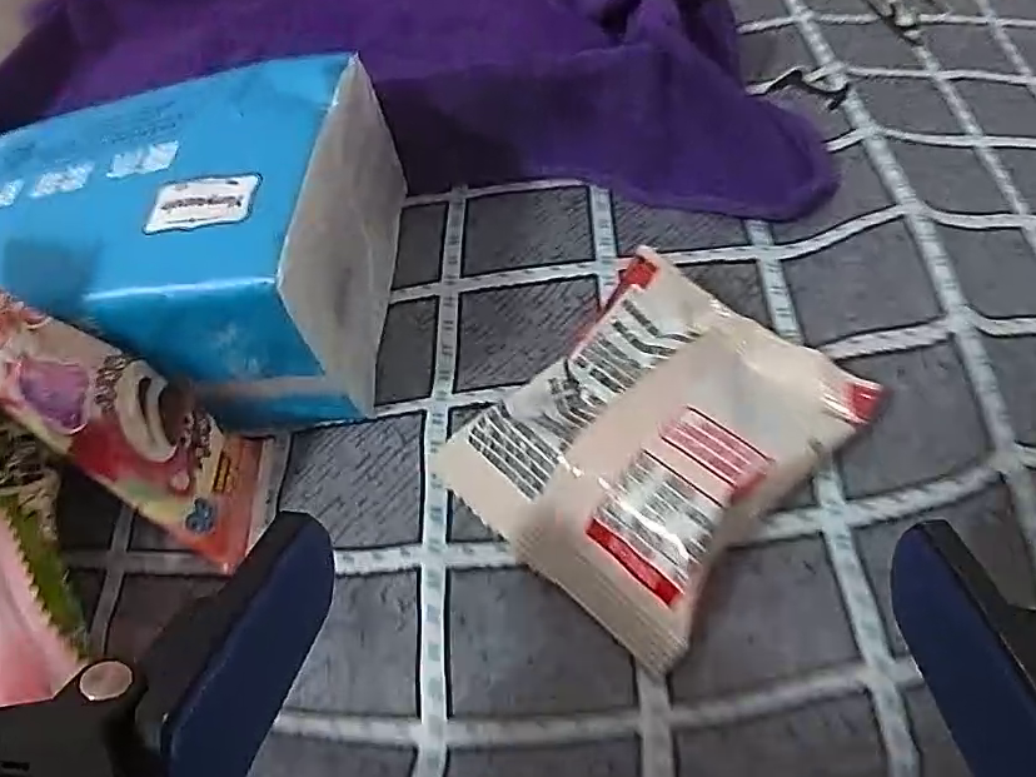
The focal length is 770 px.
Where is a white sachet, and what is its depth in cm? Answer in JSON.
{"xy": [660, 441], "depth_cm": 15.3}
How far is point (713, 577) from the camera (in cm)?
14.7
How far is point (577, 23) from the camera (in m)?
0.280
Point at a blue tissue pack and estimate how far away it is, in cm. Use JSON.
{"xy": [184, 240], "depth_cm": 14.4}
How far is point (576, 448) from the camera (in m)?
0.157
